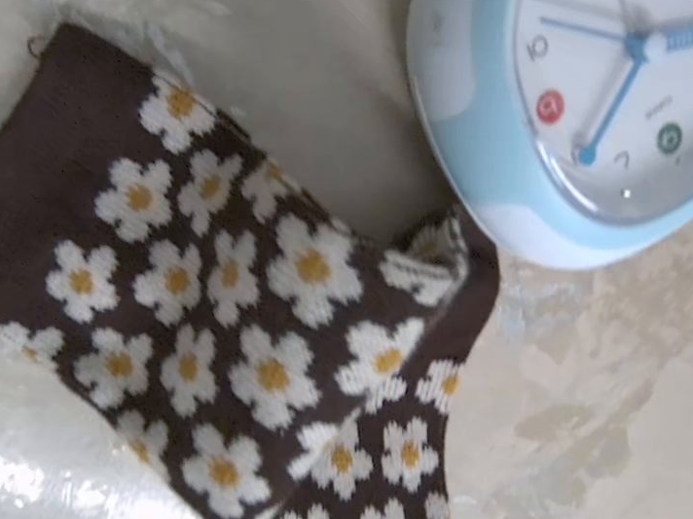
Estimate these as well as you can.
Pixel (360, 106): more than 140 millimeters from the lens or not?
Yes

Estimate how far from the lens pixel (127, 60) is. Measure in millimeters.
155

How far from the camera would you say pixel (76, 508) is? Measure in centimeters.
18.2

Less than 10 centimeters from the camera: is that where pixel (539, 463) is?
No

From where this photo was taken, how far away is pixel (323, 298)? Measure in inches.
5.3

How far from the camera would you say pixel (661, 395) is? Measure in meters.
0.229

